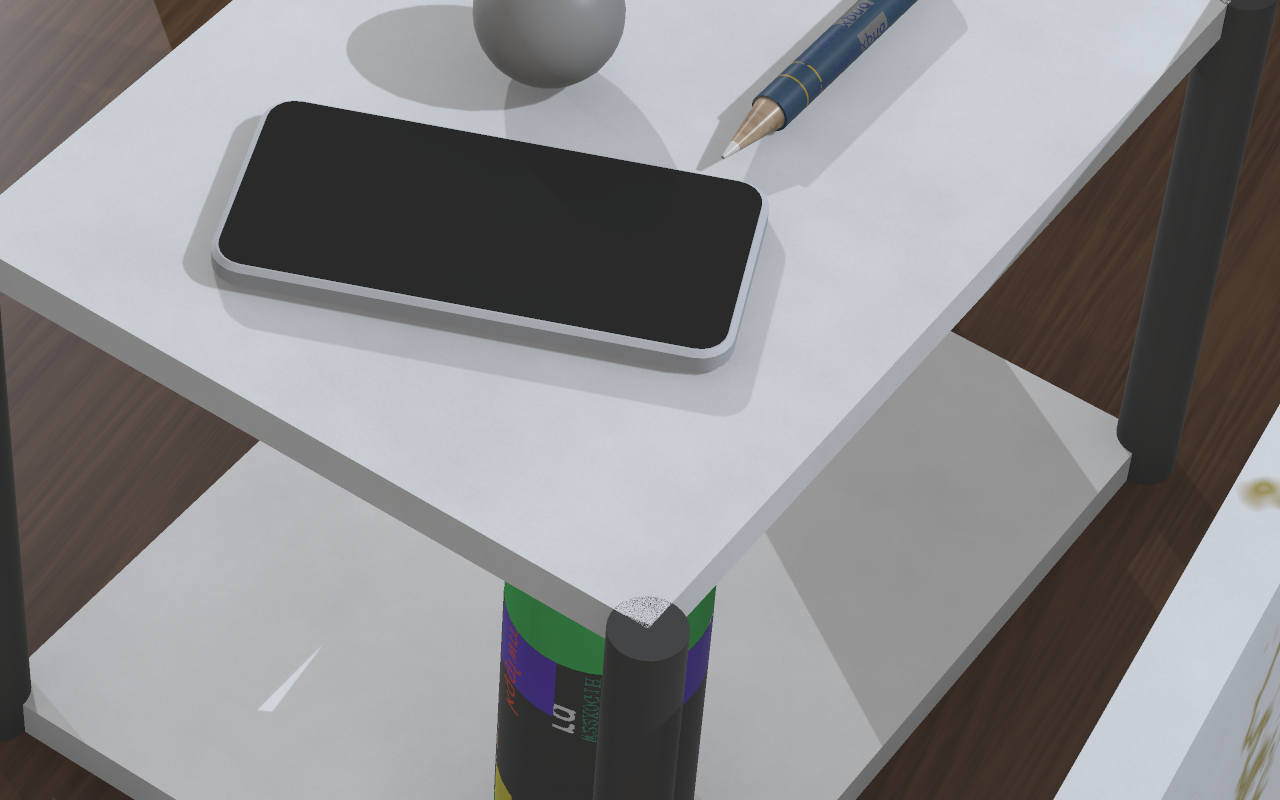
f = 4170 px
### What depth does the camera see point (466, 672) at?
Around 1.28 m.

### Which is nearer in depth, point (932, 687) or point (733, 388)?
Point (733, 388).

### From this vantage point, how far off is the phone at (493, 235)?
Around 1.12 m.

